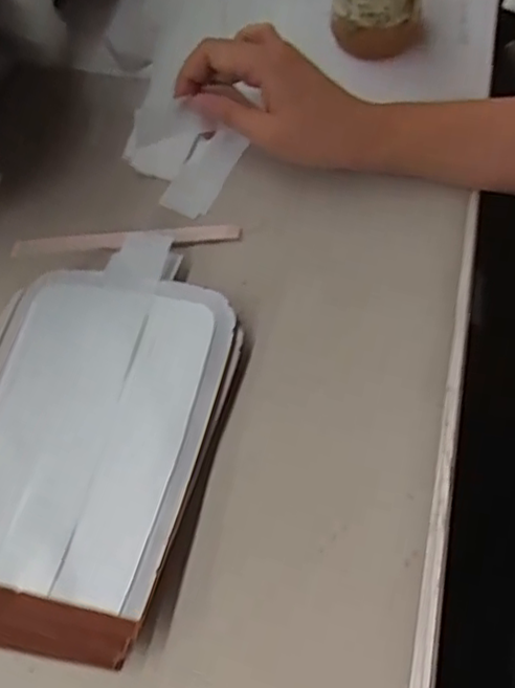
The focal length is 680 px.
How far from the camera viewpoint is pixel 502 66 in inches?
21.76

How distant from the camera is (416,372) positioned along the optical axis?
1.360ft

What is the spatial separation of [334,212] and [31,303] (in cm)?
19.7

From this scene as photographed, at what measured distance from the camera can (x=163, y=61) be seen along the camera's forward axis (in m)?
0.51

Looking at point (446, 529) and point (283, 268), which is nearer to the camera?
point (446, 529)

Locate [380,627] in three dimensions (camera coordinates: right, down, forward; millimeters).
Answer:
(60, 137, 341)

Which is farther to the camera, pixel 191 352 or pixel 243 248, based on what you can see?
pixel 243 248

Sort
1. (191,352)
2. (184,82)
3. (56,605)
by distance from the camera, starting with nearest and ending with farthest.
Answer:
1. (56,605)
2. (191,352)
3. (184,82)

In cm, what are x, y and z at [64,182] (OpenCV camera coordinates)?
(-13.4, -11.2, 46.8)

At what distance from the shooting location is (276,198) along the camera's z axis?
433mm

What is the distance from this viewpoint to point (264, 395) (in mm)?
397

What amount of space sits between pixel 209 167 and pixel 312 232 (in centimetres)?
8.2

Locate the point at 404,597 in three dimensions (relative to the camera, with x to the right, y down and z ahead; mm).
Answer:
(72, 124, 345)

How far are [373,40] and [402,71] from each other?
3.2cm

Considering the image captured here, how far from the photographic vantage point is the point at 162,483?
1.177 ft

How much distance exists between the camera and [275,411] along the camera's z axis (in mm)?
394

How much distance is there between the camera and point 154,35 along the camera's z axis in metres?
0.51

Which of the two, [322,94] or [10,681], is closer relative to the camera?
[10,681]

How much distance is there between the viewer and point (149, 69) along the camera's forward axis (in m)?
0.51

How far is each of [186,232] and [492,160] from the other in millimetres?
197

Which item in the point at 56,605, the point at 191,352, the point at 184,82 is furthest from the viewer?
the point at 184,82

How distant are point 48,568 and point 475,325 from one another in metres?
0.32

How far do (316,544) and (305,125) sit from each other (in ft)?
0.81
